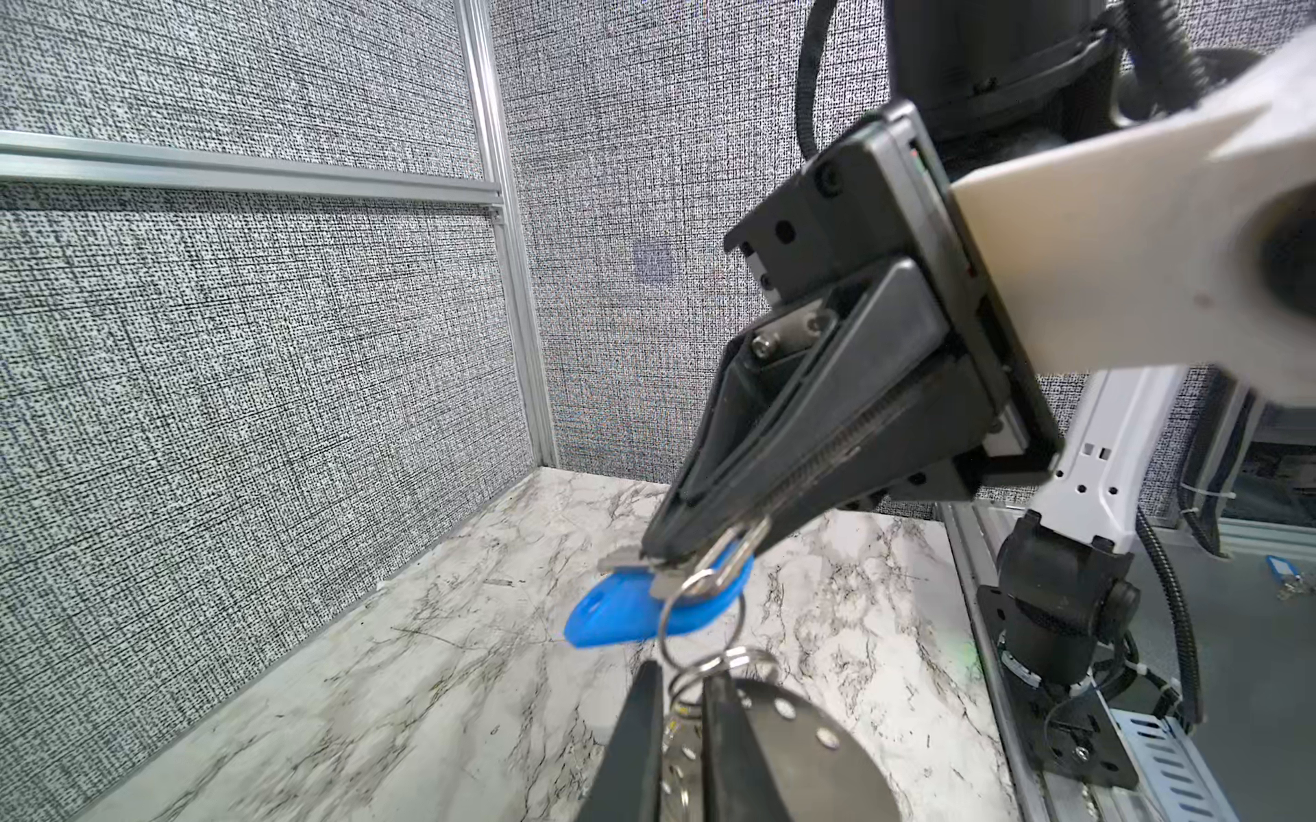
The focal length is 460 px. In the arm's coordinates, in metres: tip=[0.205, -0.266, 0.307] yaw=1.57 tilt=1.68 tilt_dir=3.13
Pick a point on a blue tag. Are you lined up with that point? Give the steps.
Blue tag: pixel (619, 612)
Where the gripper would land if it went straight down: (673, 688)
Error right in the image: about -0.010 m
Error up in the image: about 0.007 m
Image right, in the arm's axes = (cos(yaw), sin(yaw)) = (cos(1.57), sin(1.57)) = (0.001, 1.000)
Image up, in the arm's axes = (-sin(yaw), cos(yaw)) = (-1.000, 0.001)
Move = error right * image right + error up * image up = -0.010 * (0.001, 1.000) + 0.007 * (-1.000, 0.001) = (-0.007, -0.010) m
Goal = tip + move = (0.205, -0.266) + (-0.007, -0.010) = (0.198, -0.276) m
Length of the move = sqrt((-0.007)^2 + (-0.010)^2) = 0.012 m
Lined up (within 0.02 m)? 0.012 < 0.02, so yes
